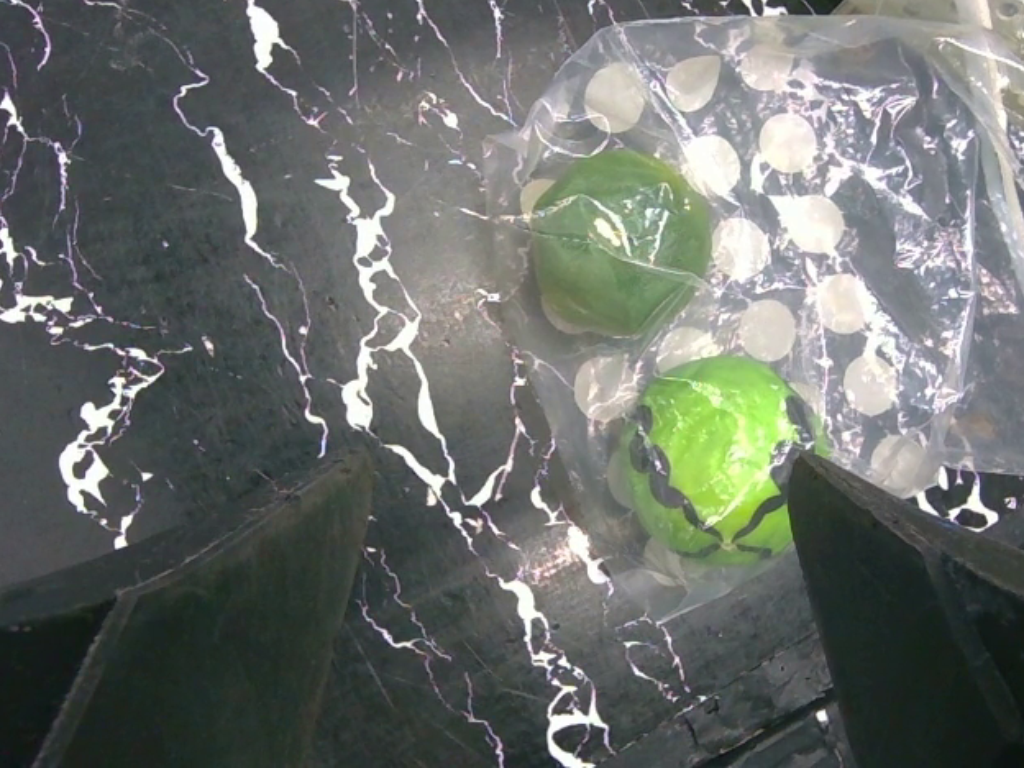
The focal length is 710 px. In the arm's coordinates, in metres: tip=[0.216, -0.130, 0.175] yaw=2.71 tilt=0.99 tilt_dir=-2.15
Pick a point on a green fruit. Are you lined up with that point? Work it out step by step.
Green fruit: pixel (622, 227)
Going straight down, the gripper lands at: (501, 455)
Error right in the image ~ 0.038 m
Error up in the image ~ 0.083 m
Image right, in the arm's axes = (cos(yaw), sin(yaw)) = (cos(2.71), sin(2.71)) = (-0.908, 0.418)
Image up, in the arm's axes = (-sin(yaw), cos(yaw)) = (-0.418, -0.908)
Move = error right * image right + error up * image up = 0.038 * (-0.908, 0.418) + 0.083 * (-0.418, -0.908) = (-0.069, -0.059) m
Goal = tip + move = (0.216, -0.130) + (-0.069, -0.059) = (0.147, -0.189) m
Length of the move = sqrt((-0.069)**2 + (-0.059)**2) = 0.091 m
Lined up (within 0.02 m)? 0.091 >= 0.02, so no
